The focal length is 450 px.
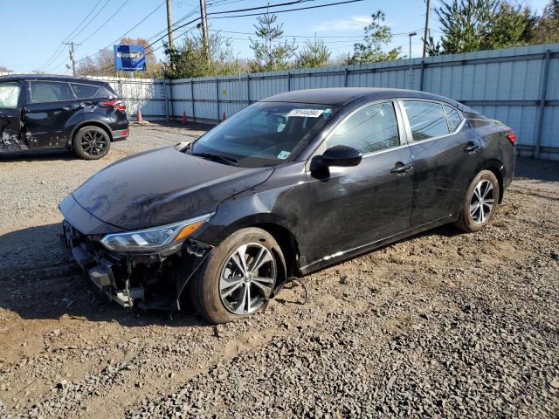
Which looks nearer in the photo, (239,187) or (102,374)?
(102,374)

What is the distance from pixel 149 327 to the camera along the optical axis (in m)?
3.26

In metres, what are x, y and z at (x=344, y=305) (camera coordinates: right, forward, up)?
(0.52, 3.63, -0.77)

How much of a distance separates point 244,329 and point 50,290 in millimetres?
1764

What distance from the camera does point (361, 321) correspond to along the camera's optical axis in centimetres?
337

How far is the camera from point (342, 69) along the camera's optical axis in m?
14.7

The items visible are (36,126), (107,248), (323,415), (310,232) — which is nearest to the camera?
(323,415)

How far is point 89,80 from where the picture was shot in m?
10.4

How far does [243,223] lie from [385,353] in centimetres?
130

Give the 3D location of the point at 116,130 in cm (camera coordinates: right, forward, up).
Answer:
(-383, 1065, 186)

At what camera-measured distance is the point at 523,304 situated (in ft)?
11.8

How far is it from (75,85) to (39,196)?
4.16 metres

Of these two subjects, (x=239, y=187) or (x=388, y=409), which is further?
(x=239, y=187)

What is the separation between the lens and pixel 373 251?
473cm

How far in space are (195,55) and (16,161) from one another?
18.8 metres

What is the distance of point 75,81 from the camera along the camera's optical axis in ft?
33.1

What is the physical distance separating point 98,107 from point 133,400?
906cm

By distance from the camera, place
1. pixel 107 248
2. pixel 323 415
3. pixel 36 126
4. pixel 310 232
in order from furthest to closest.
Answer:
1. pixel 36 126
2. pixel 310 232
3. pixel 107 248
4. pixel 323 415

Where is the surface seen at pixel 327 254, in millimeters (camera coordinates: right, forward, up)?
(404, 3773, -375)

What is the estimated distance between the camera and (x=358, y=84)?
47.0 feet

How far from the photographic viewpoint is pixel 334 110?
3936mm

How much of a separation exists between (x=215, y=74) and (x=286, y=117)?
82.9 ft
